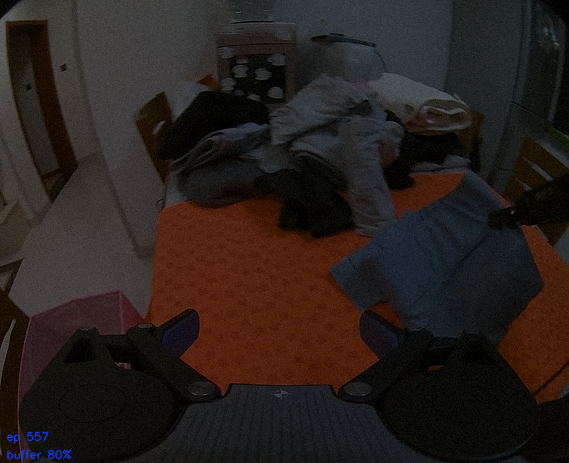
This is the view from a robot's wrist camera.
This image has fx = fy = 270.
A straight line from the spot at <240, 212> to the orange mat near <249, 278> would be 142 millimeters long.
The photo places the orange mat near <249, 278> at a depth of 334 millimeters.
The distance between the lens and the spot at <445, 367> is 62 millimeters.
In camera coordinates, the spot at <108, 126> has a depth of 888 millimeters.
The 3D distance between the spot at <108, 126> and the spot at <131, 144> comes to 144 millimeters.
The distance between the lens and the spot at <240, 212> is 434 millimeters.
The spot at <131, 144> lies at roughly 980 millimeters from the camera.
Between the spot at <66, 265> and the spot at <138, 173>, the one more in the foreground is the spot at <138, 173>.
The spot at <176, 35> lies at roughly 728 millimeters from the camera.
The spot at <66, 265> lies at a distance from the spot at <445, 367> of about 1994 millimeters.
